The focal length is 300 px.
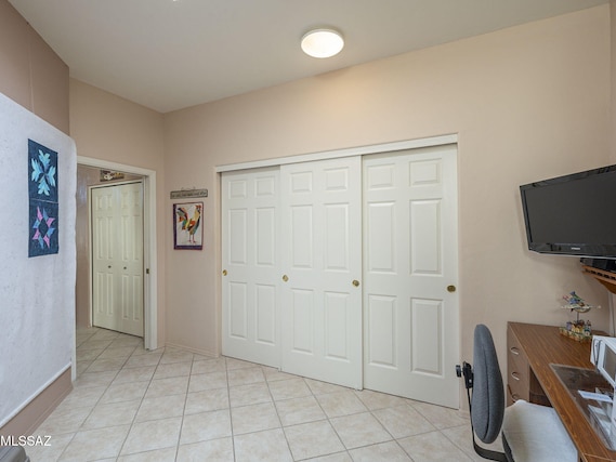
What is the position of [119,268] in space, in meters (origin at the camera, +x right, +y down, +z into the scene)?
(-2.59, 0.52, 4.12)

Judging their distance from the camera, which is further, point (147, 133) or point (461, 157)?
point (147, 133)

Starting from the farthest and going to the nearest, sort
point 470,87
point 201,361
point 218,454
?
1. point 201,361
2. point 470,87
3. point 218,454

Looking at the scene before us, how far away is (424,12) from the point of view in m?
1.98

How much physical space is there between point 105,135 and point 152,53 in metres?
1.10

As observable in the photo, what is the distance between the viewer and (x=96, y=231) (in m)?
4.34

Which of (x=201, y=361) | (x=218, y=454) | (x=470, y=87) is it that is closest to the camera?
(x=218, y=454)

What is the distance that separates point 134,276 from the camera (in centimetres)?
398

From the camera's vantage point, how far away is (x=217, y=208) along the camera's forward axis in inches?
131

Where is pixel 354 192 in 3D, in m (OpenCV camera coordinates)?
(0.40, -0.34, 2.65)

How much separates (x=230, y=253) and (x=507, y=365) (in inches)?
104

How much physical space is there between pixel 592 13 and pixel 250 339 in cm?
372

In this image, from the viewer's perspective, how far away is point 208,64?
8.46ft

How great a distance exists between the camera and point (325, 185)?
9.11 ft

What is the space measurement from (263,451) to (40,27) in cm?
320

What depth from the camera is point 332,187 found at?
9.01ft

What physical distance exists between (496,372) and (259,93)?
2942mm

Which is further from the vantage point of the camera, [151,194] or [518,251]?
[151,194]

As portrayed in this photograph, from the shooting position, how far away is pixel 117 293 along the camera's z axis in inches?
163

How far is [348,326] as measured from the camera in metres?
2.69

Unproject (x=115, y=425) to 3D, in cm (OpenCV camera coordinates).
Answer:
(-136, 137, 211)

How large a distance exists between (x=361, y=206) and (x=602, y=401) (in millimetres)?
1815
